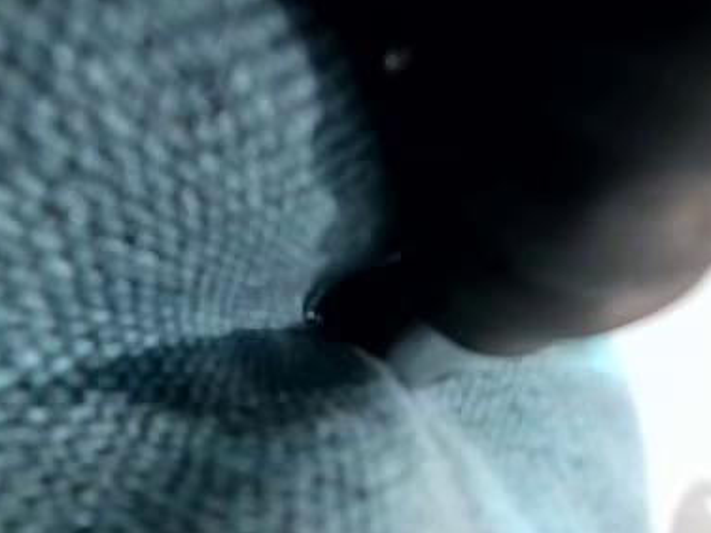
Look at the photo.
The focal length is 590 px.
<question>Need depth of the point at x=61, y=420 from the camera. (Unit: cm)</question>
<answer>6.8 cm</answer>
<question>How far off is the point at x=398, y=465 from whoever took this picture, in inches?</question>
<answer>2.9 in</answer>
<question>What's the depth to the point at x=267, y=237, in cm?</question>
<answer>7.8 cm</answer>
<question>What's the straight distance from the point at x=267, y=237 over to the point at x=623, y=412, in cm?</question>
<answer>9.8 cm</answer>
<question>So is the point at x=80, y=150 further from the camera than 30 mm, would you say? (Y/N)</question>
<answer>Y</answer>
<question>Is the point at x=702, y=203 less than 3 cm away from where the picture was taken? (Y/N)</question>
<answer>N</answer>
